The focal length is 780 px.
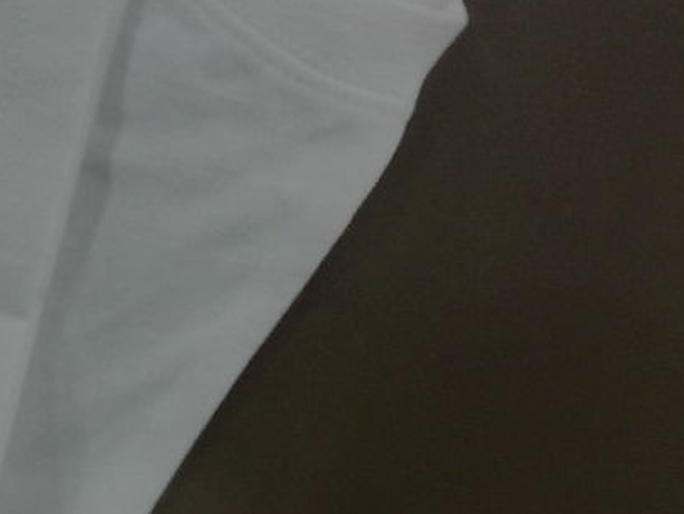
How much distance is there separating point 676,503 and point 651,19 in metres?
0.132

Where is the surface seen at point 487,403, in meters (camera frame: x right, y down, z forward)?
(0.037, 0.037, 0.200)

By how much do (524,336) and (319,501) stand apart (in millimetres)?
67

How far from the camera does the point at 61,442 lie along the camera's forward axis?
0.161m

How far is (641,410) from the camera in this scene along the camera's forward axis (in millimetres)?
217

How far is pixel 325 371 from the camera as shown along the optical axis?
185mm

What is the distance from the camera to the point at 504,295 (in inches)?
7.91

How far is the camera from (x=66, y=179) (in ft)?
0.526

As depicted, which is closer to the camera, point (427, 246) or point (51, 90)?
point (51, 90)

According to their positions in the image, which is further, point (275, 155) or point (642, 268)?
point (642, 268)

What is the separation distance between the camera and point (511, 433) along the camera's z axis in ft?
0.667

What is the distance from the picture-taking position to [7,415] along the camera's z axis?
0.157 meters

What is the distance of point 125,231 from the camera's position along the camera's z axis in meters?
0.165

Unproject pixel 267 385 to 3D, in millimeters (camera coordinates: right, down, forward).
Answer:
(-17, 30, 180)

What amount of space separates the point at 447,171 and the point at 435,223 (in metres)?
0.013

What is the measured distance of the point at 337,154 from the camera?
0.595 ft

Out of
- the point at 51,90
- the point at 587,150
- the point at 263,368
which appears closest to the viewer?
the point at 51,90

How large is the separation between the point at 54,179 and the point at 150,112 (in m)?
0.025

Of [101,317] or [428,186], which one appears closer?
[101,317]

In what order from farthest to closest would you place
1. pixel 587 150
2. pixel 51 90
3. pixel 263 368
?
pixel 587 150
pixel 263 368
pixel 51 90

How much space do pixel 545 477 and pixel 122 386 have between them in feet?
0.372

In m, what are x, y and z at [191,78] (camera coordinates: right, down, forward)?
(-0.033, -0.039, 0.170)
